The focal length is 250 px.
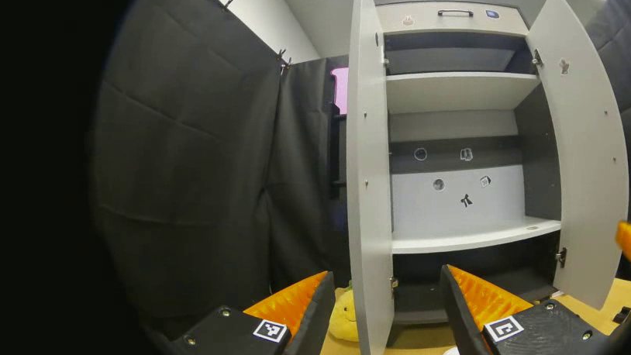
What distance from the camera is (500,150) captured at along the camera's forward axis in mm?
607

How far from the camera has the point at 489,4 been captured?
0.400 meters

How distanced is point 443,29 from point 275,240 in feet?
3.490

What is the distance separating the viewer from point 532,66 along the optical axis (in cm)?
37.7

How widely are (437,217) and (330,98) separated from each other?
0.712m

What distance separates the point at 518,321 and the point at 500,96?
2.325 feet

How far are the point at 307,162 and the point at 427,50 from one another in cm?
65.2

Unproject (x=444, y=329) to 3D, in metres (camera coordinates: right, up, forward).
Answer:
(0.260, -0.423, 0.419)

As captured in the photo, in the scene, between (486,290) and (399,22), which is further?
(399,22)

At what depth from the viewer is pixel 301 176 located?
1.001 meters

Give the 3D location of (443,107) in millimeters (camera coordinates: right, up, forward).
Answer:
(379, 242, 647)

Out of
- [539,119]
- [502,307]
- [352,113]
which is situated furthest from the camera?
[539,119]

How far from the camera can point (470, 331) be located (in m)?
0.068

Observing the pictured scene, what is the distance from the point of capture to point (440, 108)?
2.149 feet

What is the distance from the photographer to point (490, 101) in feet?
1.822

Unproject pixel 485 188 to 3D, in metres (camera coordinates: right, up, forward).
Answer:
(0.508, -0.051, 0.621)

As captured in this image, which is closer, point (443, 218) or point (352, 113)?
point (352, 113)

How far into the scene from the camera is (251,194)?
3.860 feet

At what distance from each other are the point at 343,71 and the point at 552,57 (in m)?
0.875

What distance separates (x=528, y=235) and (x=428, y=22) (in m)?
0.635

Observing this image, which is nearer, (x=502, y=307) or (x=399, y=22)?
(x=502, y=307)

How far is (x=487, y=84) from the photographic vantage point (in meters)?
0.456

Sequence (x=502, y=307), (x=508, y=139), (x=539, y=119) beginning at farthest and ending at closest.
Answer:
(x=508, y=139)
(x=539, y=119)
(x=502, y=307)
